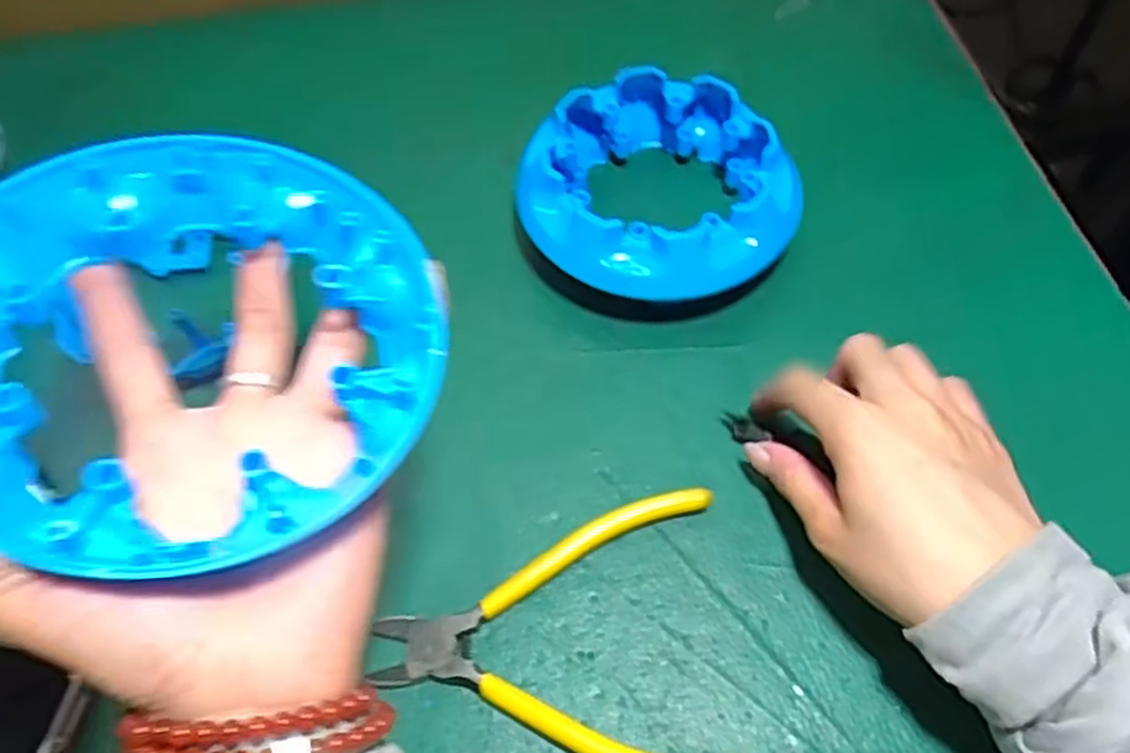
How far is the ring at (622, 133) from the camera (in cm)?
40.2
